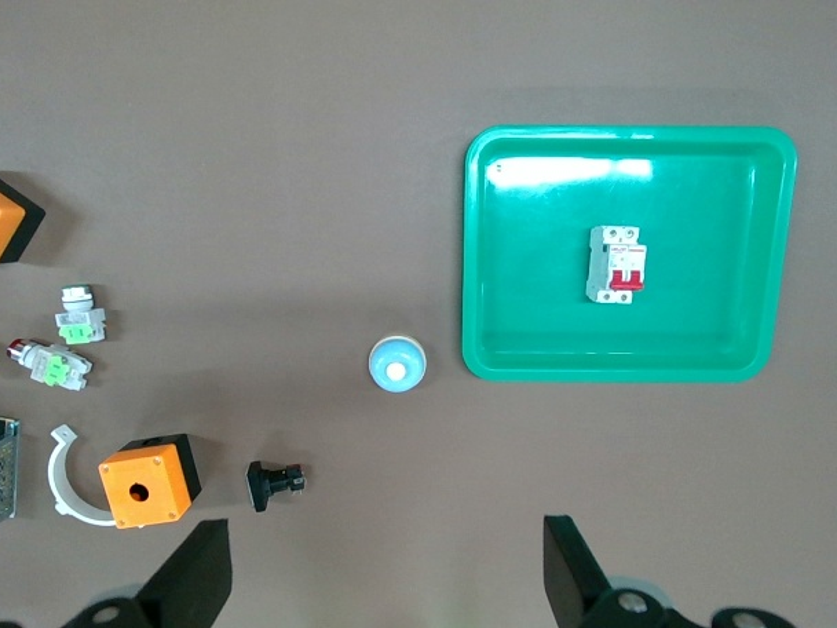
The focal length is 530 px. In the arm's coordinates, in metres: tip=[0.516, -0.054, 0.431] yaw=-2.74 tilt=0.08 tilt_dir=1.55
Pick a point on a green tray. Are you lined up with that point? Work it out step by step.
Green tray: at (489, 346)
Spot straight below the gripper: (421, 311)
Offset right in the image ≈ 0.076 m
Offset up in the image ≈ -0.040 m
Image right, in the arm's axes = (cos(yaw), sin(yaw)) = (cos(-2.74), sin(-2.74)) = (-0.920, -0.391)
Image up, in the arm's axes = (-sin(yaw), cos(yaw)) = (0.391, -0.920)
Move = offset right × image right + offset up × image up = 0.076 × (-0.920, -0.391) + (-0.040) × (0.391, -0.920) = (-0.086, 0.007) m
Goal = tip + move = (0.516, -0.054) + (-0.086, 0.007) = (0.430, -0.047) m
Length of the move = √((-0.086)² + 0.007²) = 0.086 m
Lined up (within 0.02 m)? 0.086 ≥ 0.02, so no
